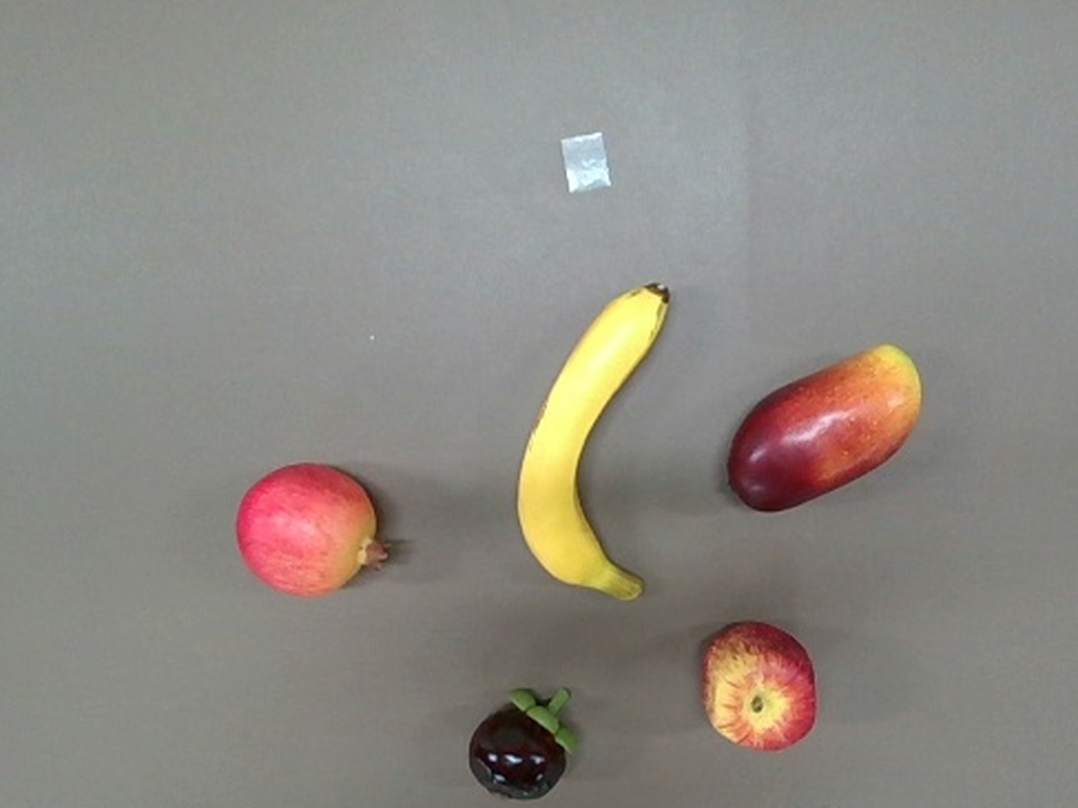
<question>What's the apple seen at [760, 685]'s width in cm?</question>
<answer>6.5</answer>
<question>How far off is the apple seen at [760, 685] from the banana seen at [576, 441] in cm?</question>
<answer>17.6</answer>
